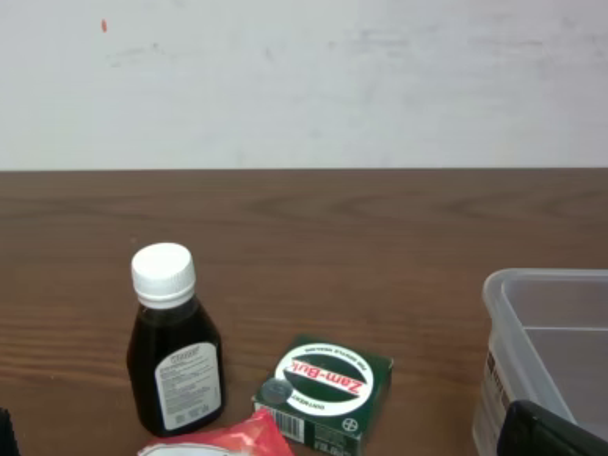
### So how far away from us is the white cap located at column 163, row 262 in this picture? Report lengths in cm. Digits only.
24.8

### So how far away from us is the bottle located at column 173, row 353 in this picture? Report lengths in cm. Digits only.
25.7

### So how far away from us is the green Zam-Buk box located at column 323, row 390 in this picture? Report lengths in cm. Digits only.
28.3

